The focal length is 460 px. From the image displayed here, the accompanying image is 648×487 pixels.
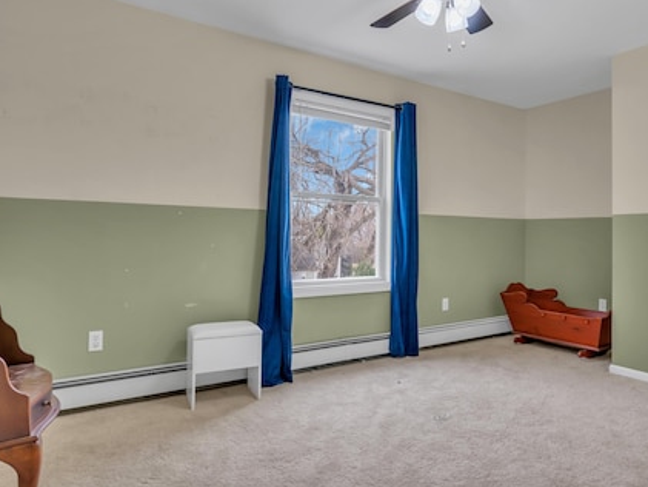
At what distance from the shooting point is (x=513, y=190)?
16.2 ft

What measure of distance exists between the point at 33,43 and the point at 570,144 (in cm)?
459

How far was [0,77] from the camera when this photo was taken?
2.82m

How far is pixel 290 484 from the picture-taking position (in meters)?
2.06

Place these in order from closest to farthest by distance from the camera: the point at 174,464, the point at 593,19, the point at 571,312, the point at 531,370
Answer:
the point at 174,464, the point at 593,19, the point at 531,370, the point at 571,312

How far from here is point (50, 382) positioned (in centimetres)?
167

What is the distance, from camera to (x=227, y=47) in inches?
134

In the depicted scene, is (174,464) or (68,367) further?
(68,367)

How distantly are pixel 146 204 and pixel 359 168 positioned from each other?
5.83 feet

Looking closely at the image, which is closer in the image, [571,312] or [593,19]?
[593,19]

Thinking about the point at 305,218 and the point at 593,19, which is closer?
the point at 593,19

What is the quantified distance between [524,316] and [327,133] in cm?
261

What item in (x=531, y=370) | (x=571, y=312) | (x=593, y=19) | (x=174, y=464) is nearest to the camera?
(x=174, y=464)

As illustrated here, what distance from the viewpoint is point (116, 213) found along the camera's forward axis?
10.3 feet

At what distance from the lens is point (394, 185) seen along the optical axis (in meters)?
4.11

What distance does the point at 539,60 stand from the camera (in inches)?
141

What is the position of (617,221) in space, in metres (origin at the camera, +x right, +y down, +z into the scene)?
(2.36, -0.18, 3.44)

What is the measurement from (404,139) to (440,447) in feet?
8.55

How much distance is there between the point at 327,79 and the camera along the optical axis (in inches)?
150

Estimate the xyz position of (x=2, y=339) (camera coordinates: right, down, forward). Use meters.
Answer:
(-1.17, 0.35, 1.89)

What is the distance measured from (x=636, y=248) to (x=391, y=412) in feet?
7.46

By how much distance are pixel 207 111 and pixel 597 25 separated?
279cm

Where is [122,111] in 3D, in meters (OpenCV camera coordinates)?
(-1.27, -0.85, 3.11)
